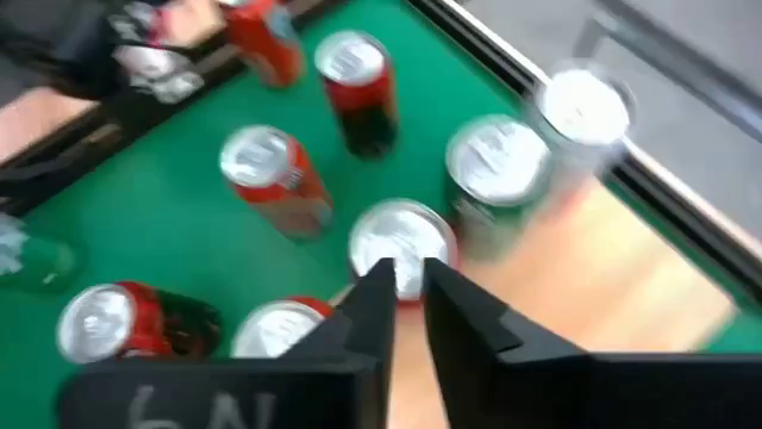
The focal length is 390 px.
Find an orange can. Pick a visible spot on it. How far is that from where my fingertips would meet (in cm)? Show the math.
Where the fingertips would meet: at (416, 280), depth ≈ 10.9 cm
Orange can: at (257, 18), depth ≈ 37.9 cm
Forward = object depth - fingertip depth = 37.9 - 10.9 = 27.0 cm
Right of the fingertips ≈ -12.9 cm
Down from the fingertips ≈ -21.1 cm
Straight-line distance = √(forward² + right² + down²) = √(27.0² + (-12.9)² + (-21.1)²) = 36.6 cm
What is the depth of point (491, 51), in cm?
44.4
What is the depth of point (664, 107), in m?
1.307
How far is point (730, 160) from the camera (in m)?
1.215
